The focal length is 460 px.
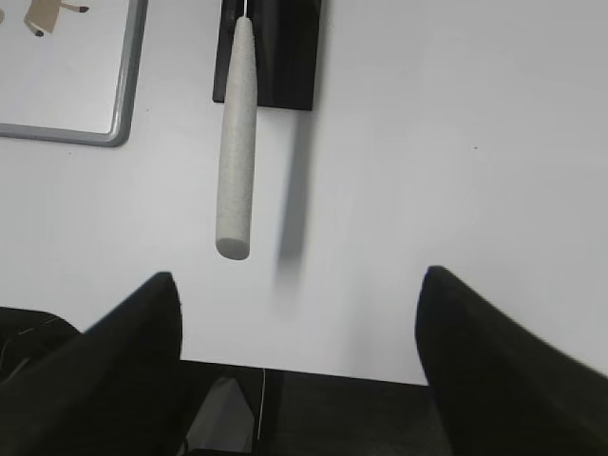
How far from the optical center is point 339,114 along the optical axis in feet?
1.183

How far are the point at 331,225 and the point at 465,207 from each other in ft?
0.338

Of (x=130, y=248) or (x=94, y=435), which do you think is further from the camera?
(x=130, y=248)

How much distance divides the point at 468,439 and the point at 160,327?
0.069m

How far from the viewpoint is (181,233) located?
35.0 centimetres

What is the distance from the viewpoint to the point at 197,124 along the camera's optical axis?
1.176 ft

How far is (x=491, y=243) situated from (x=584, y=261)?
7.0 cm

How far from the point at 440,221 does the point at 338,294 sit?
94 mm

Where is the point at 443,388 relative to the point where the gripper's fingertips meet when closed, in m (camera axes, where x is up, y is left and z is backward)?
(-0.014, -0.032, 0.016)

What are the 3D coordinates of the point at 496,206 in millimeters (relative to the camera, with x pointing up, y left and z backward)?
(3, -144, -354)

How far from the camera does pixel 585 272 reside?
35.0 centimetres

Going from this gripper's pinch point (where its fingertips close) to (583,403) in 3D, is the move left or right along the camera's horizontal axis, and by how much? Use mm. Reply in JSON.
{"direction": "right", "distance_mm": 40}

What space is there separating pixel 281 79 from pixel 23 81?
0.194 m

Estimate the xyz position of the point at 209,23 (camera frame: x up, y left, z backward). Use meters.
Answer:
(0.146, 0.075, -0.367)

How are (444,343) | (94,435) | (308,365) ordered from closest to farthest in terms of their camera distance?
(94,435) < (444,343) < (308,365)

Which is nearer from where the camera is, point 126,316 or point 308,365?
point 126,316

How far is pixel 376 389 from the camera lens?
2.495 ft

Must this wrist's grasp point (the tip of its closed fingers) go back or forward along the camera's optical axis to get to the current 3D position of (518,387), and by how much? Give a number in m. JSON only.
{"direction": "back", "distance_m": 0.048}

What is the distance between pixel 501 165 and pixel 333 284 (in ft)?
0.513

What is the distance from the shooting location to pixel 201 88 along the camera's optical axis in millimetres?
361

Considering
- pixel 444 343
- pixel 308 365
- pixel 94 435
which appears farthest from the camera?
pixel 308 365

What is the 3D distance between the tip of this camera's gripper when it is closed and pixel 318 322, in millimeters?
231

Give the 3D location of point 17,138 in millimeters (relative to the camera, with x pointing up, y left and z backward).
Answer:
(54, 217, -354)

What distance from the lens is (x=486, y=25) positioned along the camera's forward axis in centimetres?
36.9

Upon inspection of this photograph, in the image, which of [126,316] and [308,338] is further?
[308,338]

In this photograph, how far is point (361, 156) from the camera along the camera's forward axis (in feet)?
1.173

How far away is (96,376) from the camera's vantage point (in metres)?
0.075
